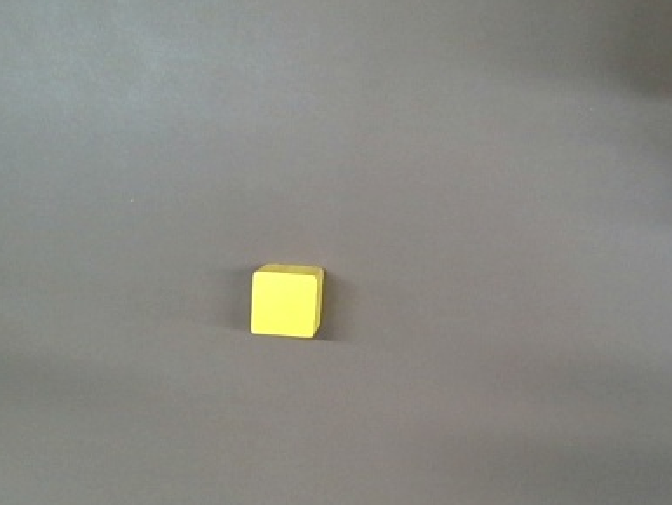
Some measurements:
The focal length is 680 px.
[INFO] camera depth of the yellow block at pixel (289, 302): 51.6 cm.
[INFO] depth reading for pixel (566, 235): 54.4 cm.
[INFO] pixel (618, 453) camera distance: 55.9 cm.
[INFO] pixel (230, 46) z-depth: 55.2 cm.
